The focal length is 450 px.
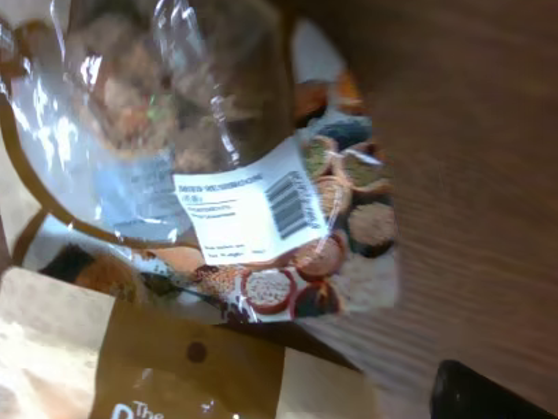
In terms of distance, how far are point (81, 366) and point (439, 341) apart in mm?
147

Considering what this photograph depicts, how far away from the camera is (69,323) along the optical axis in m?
0.16

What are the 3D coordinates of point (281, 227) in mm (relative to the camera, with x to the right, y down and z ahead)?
(0, 6, 157)

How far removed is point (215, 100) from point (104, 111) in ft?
0.14

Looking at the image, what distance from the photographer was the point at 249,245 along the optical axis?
0.527 feet

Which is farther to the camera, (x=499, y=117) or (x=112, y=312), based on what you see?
(x=499, y=117)

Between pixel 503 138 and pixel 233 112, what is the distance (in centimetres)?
11.5

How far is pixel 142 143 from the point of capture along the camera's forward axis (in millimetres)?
153

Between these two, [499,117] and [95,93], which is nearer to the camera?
[95,93]

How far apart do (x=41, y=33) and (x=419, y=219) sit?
159 millimetres

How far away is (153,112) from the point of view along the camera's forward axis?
0.467 feet

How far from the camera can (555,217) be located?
196 millimetres

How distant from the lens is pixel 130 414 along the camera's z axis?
16.3 cm

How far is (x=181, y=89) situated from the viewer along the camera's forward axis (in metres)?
0.14

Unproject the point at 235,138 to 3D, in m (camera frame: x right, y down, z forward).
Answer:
(-0.014, -0.022, 0.141)

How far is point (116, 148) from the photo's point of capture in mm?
159

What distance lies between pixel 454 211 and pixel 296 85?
9.0cm

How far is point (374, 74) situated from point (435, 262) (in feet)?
0.26

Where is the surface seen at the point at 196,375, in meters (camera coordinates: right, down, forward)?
(-0.031, 0.063, 0.163)

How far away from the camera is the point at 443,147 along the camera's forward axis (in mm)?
188

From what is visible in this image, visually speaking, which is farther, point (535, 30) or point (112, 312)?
point (535, 30)
